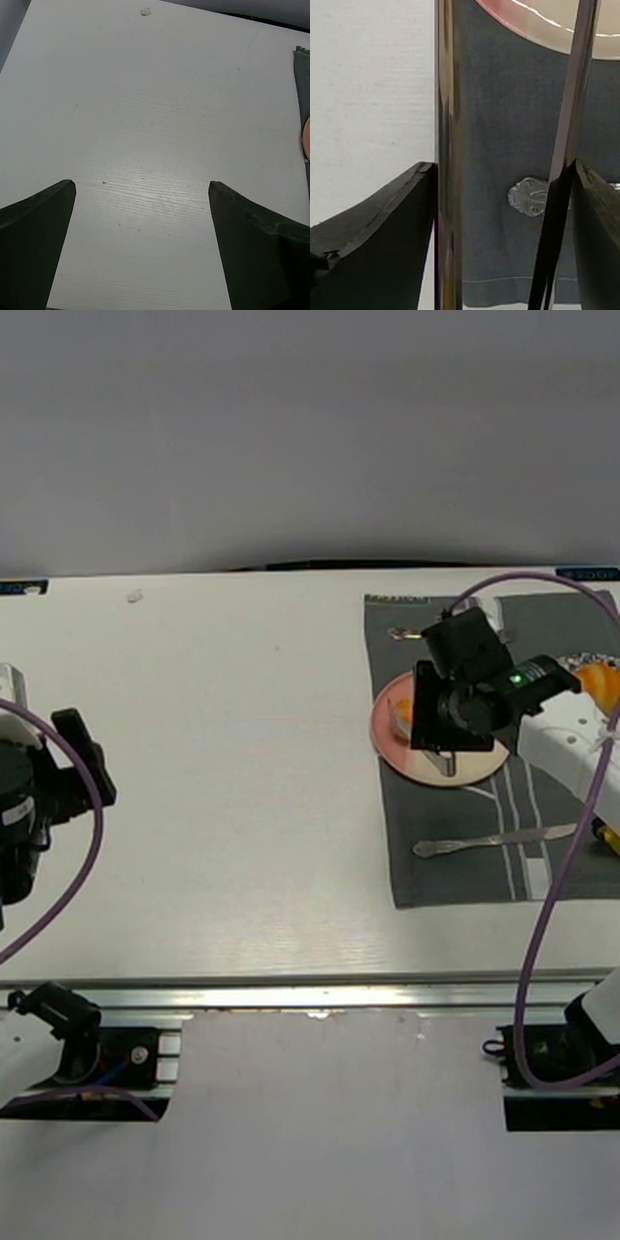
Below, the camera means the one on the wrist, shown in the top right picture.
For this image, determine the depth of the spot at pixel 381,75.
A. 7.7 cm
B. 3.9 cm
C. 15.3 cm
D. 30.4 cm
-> D
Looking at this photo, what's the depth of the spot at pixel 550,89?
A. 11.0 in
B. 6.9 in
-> A
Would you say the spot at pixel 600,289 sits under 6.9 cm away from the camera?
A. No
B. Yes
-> A
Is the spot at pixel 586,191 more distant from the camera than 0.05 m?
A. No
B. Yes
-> B
